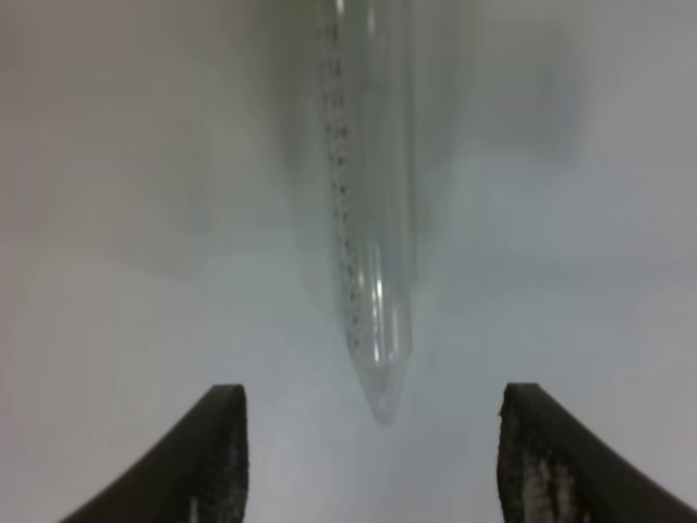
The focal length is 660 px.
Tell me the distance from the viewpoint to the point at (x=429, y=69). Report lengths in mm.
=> The camera is 143 mm from the point at (x=429, y=69).
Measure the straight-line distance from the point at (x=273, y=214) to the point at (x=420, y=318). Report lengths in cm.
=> Somewhere around 4.5 cm.
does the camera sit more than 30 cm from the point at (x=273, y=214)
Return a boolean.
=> False
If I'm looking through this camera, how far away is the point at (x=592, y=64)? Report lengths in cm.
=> Looks like 14.3 cm.
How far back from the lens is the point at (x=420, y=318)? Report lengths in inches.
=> Around 6.5 in.
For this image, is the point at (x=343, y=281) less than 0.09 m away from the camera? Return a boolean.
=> False
